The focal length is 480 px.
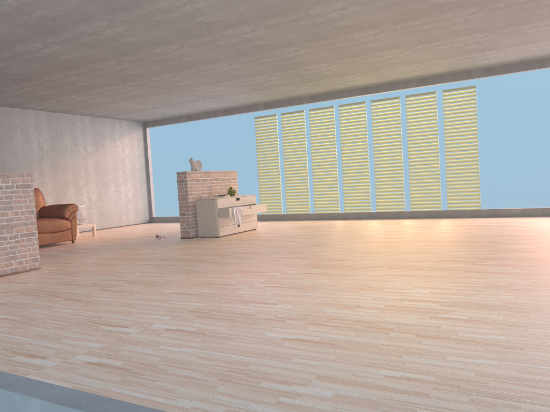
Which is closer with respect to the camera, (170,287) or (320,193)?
(170,287)

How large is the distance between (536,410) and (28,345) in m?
2.38

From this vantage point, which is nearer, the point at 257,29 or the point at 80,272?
the point at 80,272

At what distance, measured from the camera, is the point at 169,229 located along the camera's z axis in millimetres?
9486

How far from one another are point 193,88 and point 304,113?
8.14 ft

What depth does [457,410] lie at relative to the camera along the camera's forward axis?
1569 millimetres

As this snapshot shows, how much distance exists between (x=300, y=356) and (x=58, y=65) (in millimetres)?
5542

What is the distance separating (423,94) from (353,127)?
1394 mm

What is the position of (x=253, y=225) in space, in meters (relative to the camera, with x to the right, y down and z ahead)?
(-0.37, 0.34, 8.20)

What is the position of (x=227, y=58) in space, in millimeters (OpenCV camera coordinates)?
(-629, -1950, 6300)

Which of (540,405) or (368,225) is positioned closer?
(540,405)

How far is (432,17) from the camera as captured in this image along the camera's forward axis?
5137 mm

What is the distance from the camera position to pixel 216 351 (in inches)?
89.4

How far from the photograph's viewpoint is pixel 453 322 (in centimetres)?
249

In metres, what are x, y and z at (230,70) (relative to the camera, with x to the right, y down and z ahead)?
(-0.64, -1.98, 6.92)

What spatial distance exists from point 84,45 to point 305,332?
4471 millimetres

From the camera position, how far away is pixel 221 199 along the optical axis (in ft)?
24.4

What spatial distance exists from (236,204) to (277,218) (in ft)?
7.64

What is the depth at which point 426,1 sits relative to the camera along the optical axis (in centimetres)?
465

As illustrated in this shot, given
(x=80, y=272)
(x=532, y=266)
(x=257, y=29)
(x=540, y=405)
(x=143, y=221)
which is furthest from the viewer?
(x=143, y=221)

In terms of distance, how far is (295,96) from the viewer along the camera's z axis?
9349mm

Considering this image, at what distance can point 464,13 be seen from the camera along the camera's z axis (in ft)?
16.7

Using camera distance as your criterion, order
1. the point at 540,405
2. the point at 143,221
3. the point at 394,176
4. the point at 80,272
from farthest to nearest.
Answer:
the point at 143,221, the point at 394,176, the point at 80,272, the point at 540,405
